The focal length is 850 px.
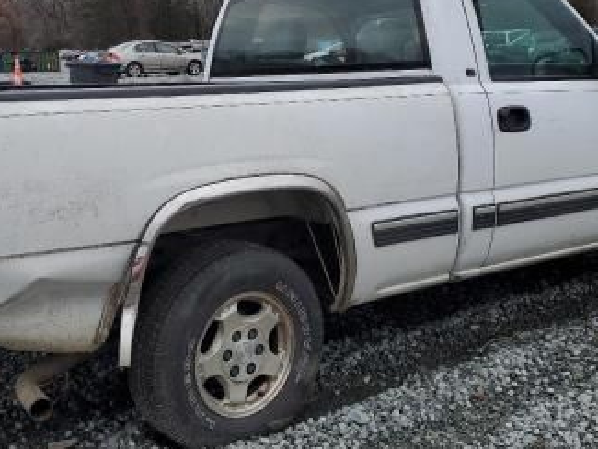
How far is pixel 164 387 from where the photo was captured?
308cm

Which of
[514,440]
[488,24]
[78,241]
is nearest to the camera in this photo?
[78,241]

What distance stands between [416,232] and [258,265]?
808 millimetres

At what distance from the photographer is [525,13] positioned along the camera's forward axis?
4.32 metres

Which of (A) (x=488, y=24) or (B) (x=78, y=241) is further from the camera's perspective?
(A) (x=488, y=24)

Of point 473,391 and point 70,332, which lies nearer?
point 70,332

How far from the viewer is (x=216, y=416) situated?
324 cm

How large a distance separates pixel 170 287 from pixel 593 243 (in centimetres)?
262

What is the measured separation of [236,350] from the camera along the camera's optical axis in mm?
3308

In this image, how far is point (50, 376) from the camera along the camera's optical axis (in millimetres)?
3186

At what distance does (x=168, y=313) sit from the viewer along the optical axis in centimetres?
305

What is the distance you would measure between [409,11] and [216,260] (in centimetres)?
163

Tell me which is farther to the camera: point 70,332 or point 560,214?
point 560,214

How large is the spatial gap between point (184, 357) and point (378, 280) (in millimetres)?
986

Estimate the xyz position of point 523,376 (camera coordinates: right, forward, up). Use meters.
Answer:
(1.03, 3.98, -0.70)

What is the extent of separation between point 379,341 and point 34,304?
2.11m

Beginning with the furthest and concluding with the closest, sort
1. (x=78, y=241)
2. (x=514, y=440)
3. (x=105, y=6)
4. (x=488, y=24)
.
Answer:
(x=105, y=6) > (x=488, y=24) > (x=514, y=440) > (x=78, y=241)

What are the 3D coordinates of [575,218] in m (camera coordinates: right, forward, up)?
(1.41, 4.42, 0.04)

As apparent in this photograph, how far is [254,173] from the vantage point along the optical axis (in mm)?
3163

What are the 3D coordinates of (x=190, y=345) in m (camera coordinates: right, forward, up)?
(-0.40, 3.10, -0.44)

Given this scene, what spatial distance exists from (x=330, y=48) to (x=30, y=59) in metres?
62.5

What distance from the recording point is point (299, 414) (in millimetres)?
3571

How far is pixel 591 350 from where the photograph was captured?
14.1ft
